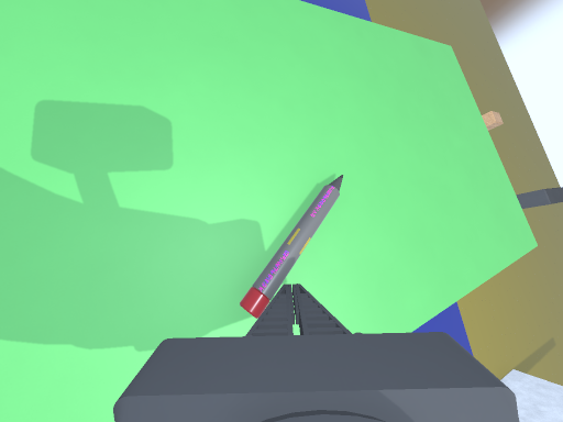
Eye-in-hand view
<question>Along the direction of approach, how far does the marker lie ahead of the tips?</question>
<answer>About 0.6 centimetres.</answer>
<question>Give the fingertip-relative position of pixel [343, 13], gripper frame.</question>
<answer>7.1 centimetres right; 27.8 centimetres up; 15.4 centimetres forward.</answer>
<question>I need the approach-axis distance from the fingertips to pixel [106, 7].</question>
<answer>About 3.5 centimetres.</answer>
